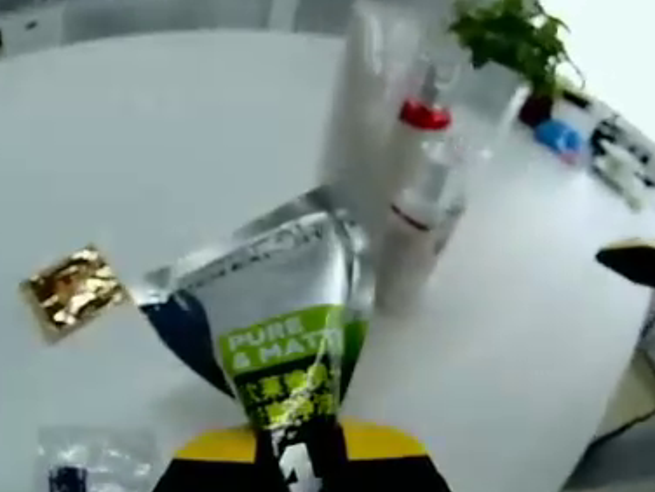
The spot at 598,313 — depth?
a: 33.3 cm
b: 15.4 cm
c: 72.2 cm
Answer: a
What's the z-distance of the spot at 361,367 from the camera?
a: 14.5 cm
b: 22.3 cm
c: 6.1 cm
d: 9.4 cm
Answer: b
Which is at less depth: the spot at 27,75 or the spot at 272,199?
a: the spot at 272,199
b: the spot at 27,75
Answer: a
